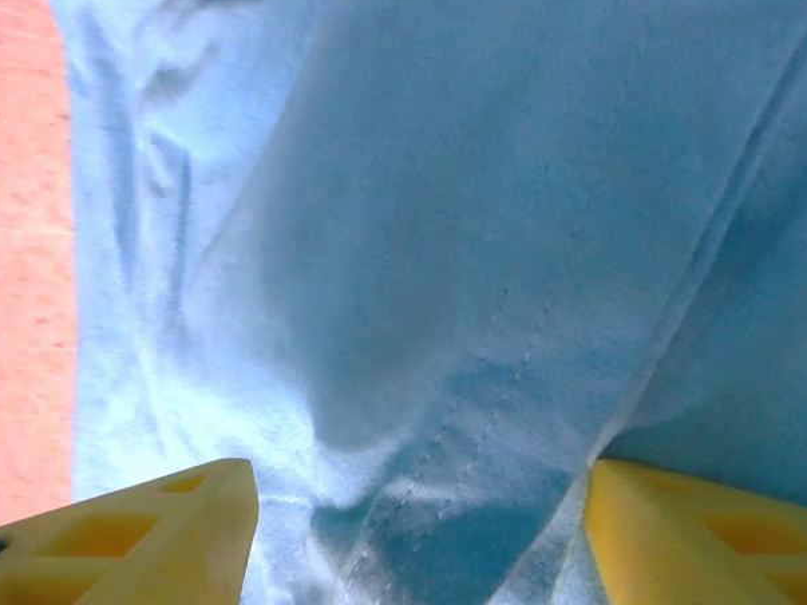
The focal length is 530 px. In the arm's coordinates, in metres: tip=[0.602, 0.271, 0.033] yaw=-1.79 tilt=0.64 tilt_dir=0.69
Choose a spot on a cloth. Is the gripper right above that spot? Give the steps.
Cloth: pixel (438, 233)
Spot straight below the gripper: (440, 470)
Error right in the image ≈ -0.003 m
Error up in the image ≈ 0.043 m
Image right, in the arm's axes = (cos(yaw), sin(yaw)) = (cos(-1.79), sin(-1.79)) = (-0.217, -0.976)
Image up, in the arm's axes = (-sin(yaw), cos(yaw)) = (0.976, -0.217)
Move = error right * image right + error up * image up = -0.003 * (-0.217, -0.976) + 0.043 * (0.976, -0.217) = (0.043, -0.006) m
Target = tip + move = (0.602, 0.271) + (0.043, -0.006) = (0.645, 0.265) m
Distance to move = sqrt(0.043^2 + (-0.006)^2) = 0.043 m
Lined up (within 0.02 m)? 0.043 >= 0.02, so no
